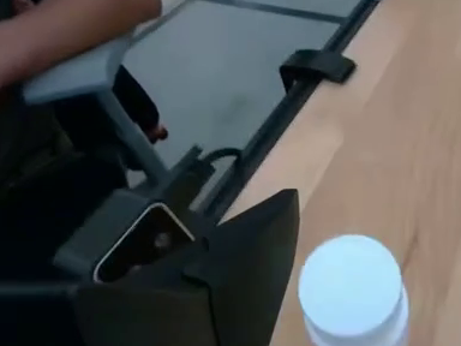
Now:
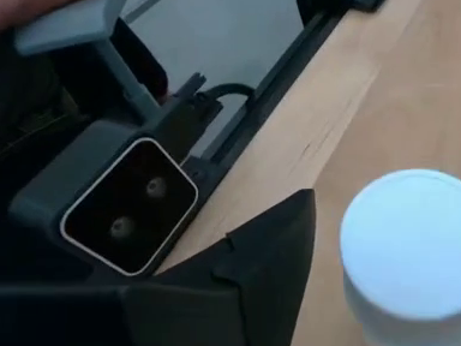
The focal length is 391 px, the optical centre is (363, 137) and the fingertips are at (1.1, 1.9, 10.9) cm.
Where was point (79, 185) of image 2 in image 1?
[108, 242]
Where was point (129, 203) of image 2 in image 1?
[142, 253]
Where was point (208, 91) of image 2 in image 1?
[204, 159]
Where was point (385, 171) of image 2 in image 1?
[343, 229]
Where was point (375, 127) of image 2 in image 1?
[338, 188]
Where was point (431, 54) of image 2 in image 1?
[388, 124]
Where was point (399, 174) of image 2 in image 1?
[346, 238]
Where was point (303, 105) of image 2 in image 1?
[280, 167]
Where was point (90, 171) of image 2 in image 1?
[116, 231]
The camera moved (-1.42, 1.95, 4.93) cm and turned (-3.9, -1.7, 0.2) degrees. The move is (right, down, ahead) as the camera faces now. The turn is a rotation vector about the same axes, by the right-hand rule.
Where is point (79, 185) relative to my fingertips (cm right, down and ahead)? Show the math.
In image 1: (108, 242)
Lens distortion: small
With the camera's turn undone = (108, 242) rotated by (3.9, 1.7, -0.2) degrees = (128, 213)
Shift in x = 128 - 79 = 49 px
Pixels from centre = 128 - 363 = -235 px
Depth = (focal length * move right - pixels from centre * move ahead) / shift = (391 * (-1.42) - (-235) * 4.93) / 49 = (-555.22 - (-1158.55)) / 49 = 603.33 / 49 = 12.3 cm
Right of the camera ~ -9.1 cm
Down from the camera ~ 1.5 cm
Offset = (right, down, depth) - fingertips = (-9.1, 1.5, 12.3) - (1.1, 1.9, 10.9) = (-10.2, -0.4, 1.4) cm
Between the fingers? no
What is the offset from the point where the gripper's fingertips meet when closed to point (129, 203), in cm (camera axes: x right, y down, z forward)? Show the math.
In image 1: (142, 253)
Lens distortion: small
With the camera's turn undone = (142, 253) rotated by (3.9, 1.7, -0.2) degrees = (161, 224)
Shift in x = 161 - 129 = 32 px
Pixels from centre = 161 - 363 = -202 px
Depth = (focal length * move right - pixels from centre * move ahead) / shift = (391 * (-1.42) - (-202) * 4.93) / 32 = (-555.22 - (-995.86)) / 32 = 440.64 / 32 = 13.8 cm
Right of the camera ~ -8.4 cm
Down from the camera ~ 2.4 cm
Offset = (right, down, depth) - fingertips = (-8.4, 2.4, 13.8) - (1.1, 1.9, 10.9) = (-9.5, 0.5, 2.9) cm
Between the fingers? no
